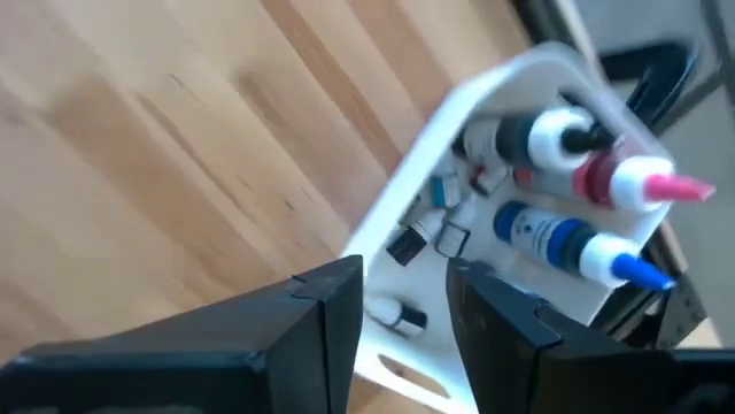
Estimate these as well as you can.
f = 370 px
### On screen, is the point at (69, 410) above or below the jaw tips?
below

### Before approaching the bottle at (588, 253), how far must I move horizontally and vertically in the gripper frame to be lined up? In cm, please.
right: 10.7 centimeters, then down: 3.9 centimeters

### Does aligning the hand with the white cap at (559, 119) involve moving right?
yes

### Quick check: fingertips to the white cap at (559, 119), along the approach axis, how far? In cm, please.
10.2 centimeters

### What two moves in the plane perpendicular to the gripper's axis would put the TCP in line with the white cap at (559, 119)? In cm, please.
right: 8.6 centimeters, then up: 3.1 centimeters

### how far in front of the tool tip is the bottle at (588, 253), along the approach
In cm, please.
8.7 centimeters

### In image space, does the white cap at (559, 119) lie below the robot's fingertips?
no

